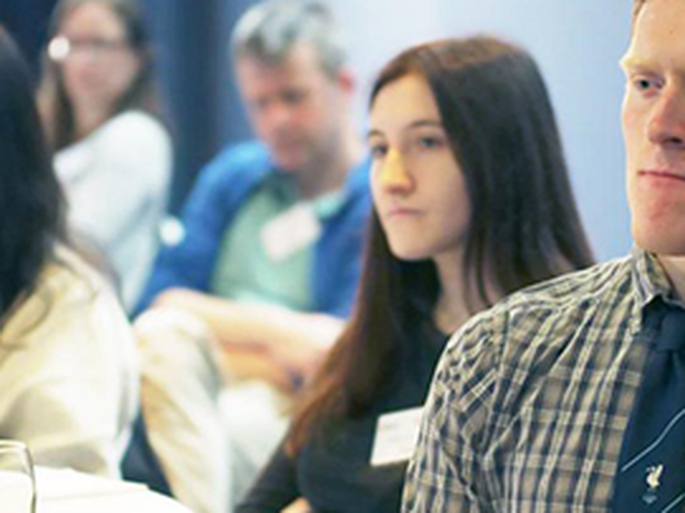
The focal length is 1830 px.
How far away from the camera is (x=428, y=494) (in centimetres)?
182

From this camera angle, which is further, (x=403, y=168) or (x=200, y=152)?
(x=200, y=152)

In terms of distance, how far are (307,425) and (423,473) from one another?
984 millimetres

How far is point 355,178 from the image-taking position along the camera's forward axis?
4686 mm

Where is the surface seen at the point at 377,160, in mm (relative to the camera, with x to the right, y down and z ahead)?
(55, -149, 2835)

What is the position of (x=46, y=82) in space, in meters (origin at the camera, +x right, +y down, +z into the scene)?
(-0.96, -0.57, 6.01)

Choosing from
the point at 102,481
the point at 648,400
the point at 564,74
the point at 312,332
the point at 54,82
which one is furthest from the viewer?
the point at 564,74

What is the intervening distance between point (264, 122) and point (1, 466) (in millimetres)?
3328

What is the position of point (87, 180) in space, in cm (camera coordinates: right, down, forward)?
(-77, -23, 558)

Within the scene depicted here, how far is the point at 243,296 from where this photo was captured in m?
5.08

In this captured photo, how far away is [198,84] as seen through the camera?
8989 mm

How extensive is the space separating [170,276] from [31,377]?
2.25 metres

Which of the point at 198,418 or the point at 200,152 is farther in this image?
the point at 200,152

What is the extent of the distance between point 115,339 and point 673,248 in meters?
1.70

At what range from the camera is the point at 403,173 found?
2758 millimetres

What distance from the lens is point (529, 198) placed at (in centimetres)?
278

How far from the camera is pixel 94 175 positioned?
5.59 meters

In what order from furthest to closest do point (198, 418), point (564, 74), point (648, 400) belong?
point (564, 74) → point (198, 418) → point (648, 400)

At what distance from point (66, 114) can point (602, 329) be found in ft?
14.2

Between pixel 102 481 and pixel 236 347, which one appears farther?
pixel 236 347

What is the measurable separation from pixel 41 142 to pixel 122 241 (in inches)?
96.6

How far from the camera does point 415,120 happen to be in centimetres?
279

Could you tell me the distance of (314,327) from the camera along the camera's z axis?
461 cm
